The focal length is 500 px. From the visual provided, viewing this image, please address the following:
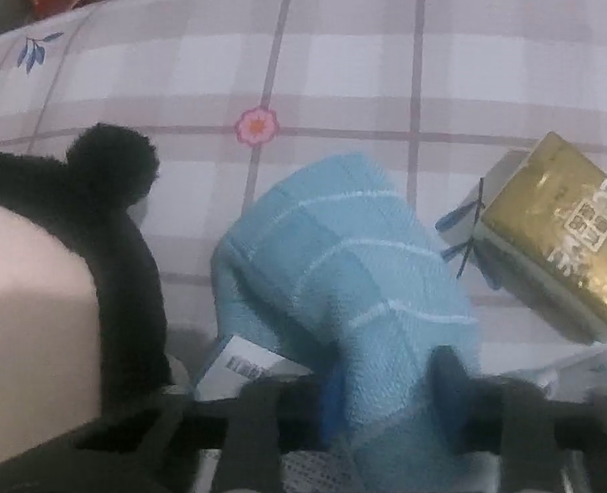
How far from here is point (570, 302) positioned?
177mm

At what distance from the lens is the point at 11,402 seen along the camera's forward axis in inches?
4.77

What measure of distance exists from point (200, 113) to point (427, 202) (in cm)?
12.2

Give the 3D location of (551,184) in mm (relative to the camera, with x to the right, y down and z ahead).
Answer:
(99, -25, 180)

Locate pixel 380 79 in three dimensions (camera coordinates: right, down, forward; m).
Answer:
(0.036, -0.082, 0.232)

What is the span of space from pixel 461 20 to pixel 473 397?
20.9 centimetres

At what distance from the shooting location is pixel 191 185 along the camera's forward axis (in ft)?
0.76

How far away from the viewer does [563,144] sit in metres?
0.18

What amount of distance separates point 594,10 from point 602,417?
0.789ft

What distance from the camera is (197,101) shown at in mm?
246

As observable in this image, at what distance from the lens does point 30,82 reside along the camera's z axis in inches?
10.78

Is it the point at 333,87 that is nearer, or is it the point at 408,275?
the point at 408,275

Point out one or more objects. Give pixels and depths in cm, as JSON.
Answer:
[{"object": "gold tissue pack", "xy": [576, 234], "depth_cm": 17.3}, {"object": "folded light blue towel", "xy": [345, 254], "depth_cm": 14.3}, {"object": "checked bed sheet", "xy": [451, 69], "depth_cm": 22.6}]

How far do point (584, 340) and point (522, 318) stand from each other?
30 millimetres

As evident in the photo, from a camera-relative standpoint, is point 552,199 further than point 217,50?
No

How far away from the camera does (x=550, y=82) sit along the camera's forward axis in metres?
0.21

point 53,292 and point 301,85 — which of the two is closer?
point 53,292

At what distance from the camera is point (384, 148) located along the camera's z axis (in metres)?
0.22
